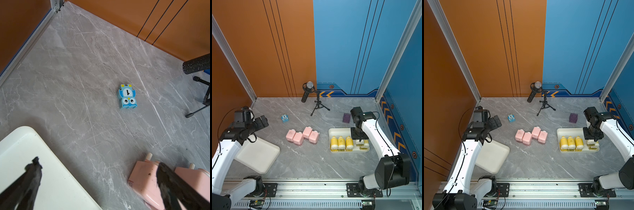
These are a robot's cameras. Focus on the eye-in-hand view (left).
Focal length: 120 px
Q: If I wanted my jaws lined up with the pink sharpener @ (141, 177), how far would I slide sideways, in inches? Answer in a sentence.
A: The off-center distance of the pink sharpener @ (141, 177) from the gripper centerline is 3.5 inches to the right.
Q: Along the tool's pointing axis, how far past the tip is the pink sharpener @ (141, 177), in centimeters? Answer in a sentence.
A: Along the tool axis, the pink sharpener @ (141, 177) sits beyond the tool tip by 9.6 centimeters.
